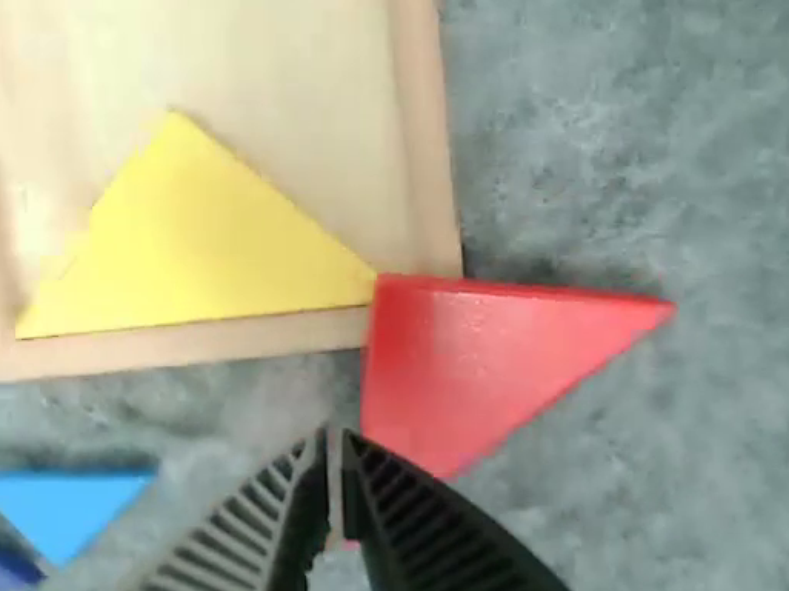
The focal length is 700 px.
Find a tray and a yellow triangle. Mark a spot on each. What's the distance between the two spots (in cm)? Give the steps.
Tray: pixel (417, 123), depth ≈ 14.5 cm
Yellow triangle: pixel (196, 247), depth ≈ 15.7 cm
Gap across the image ≈ 5.5 cm
Depth gap = 15.7 − 14.5 = 1.2 cm
Total distance = √(gap across the image² + depth gap²) = √(5.5² + 1.2²) = 5.6 cm
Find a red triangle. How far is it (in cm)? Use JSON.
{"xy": [488, 362], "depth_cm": 14.9}
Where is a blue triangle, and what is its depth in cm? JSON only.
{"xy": [65, 507], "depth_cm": 17.1}
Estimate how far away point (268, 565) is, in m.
0.090
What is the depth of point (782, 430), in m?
0.159
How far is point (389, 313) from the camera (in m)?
0.147
